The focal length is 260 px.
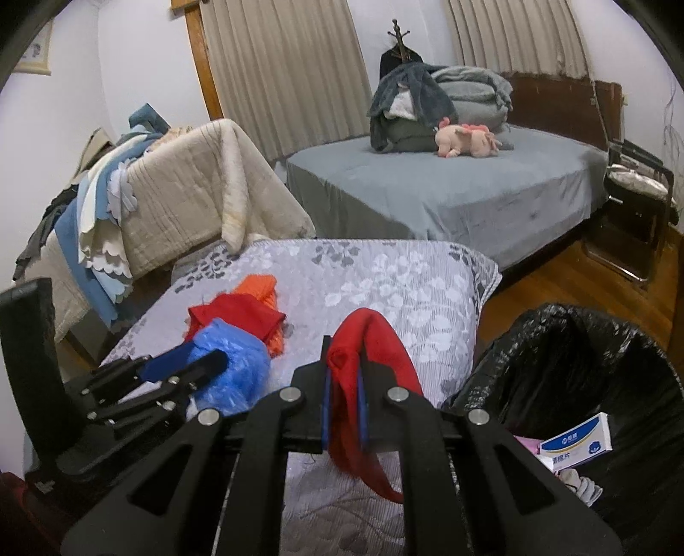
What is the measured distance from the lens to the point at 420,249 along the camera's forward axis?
1.290 ft

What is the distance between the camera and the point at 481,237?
2.323 feet

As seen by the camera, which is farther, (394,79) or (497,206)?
(394,79)

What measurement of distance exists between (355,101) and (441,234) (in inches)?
92.07

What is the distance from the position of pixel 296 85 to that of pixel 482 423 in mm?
2719

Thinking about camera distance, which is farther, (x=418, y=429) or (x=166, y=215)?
(x=166, y=215)

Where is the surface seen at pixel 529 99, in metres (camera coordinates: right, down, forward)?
(1.637, -1.596, 1.438)

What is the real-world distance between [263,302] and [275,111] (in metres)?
2.39

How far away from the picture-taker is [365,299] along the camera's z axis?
33.7cm

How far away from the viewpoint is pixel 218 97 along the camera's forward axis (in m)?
1.78

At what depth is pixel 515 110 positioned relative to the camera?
5.401 ft

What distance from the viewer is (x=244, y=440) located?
2.24 inches

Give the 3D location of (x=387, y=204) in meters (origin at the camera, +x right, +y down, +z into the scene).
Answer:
(0.127, -0.214, 0.717)

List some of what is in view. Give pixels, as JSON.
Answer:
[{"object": "red cloth", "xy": [367, 342]}, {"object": "black trash bag", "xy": [576, 364]}]

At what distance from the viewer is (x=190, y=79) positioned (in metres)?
1.57

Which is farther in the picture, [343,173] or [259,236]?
[343,173]

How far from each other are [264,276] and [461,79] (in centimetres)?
141.1

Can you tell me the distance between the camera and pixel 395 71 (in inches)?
43.69
